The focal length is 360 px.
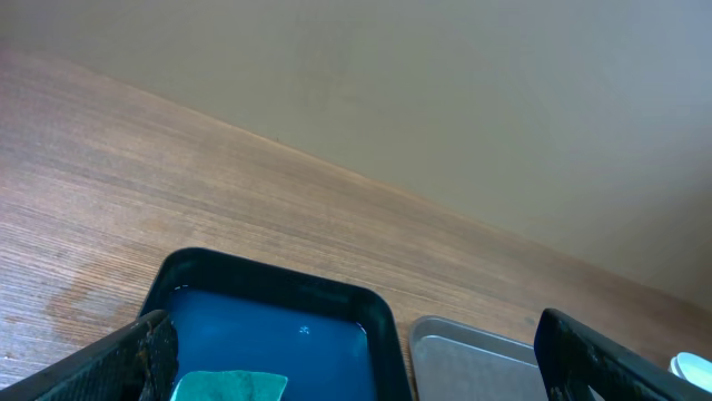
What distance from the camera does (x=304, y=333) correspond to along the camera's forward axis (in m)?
0.30

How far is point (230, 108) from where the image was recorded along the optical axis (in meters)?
0.57

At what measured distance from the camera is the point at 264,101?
568 millimetres

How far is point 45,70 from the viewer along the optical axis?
480 mm

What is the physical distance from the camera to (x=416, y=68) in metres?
0.55

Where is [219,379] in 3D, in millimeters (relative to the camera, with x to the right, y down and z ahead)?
(-82, 106, 214)

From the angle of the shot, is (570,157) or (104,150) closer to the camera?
(104,150)

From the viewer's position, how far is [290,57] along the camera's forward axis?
0.54m

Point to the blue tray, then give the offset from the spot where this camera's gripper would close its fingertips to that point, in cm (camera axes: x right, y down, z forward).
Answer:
(277, 323), offset (-6.5, 6.8, 20.6)

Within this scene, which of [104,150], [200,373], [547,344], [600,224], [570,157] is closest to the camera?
[547,344]

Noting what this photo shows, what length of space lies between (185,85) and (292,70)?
0.546ft

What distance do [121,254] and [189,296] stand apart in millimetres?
71

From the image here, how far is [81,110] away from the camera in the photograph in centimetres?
44.2

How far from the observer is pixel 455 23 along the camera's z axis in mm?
518

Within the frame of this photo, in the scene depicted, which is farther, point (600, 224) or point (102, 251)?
point (600, 224)

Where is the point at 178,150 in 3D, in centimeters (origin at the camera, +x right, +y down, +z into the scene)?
(-22.8, -6.4, 45.9)

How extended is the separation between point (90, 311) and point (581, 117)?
27.45 inches

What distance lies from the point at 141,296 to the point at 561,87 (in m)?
0.63
